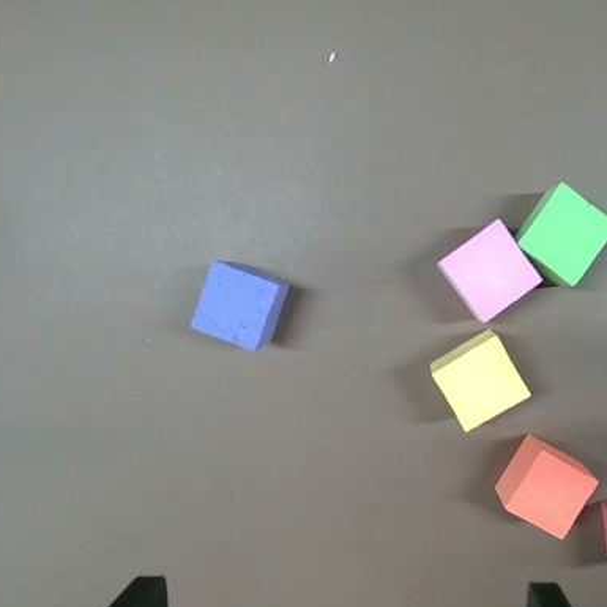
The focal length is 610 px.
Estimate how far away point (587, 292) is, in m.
0.560
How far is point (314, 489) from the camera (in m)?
0.601
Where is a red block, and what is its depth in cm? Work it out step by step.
Position in the image: (544, 486)
Endpoints: (509, 465), (581, 508)
Size in the image = √((581 - 509)² + (508 - 465)²) = 84 px
True size ≈ 7.3 cm
Depth = focal length · true size / size in the image = 610 · 7.3 / 84 = 53.0 cm
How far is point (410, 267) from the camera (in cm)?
56.1
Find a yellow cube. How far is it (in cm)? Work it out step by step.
Position in the image: (478, 377)
Endpoints: (446, 398), (511, 362)
Size in the image = √((511 - 446)² + (398 - 362)²) = 74 px
True size ≈ 6.2 cm
Depth = focal length · true size / size in the image = 610 · 6.2 / 74 = 51.1 cm
